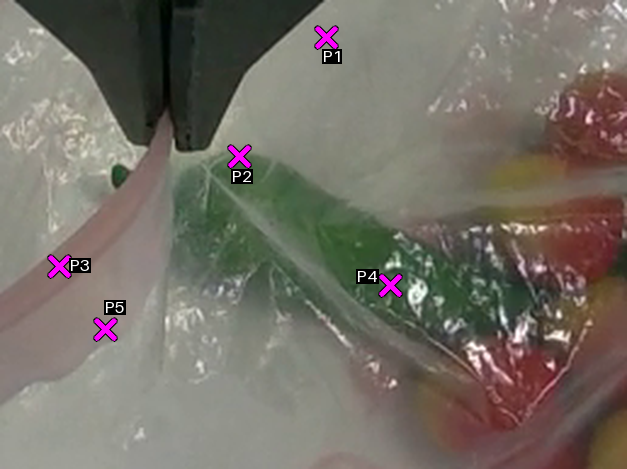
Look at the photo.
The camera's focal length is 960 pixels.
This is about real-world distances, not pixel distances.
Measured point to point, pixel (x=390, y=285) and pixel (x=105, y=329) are 7.3 cm apart.
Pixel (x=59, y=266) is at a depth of 22.2 cm.
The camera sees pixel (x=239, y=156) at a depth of 24.8 cm.
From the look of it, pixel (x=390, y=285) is 24.9 cm from the camera.
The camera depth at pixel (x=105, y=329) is 23.3 cm.
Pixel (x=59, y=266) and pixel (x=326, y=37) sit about 9.8 cm from each other.
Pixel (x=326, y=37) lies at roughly 26.5 cm from the camera.
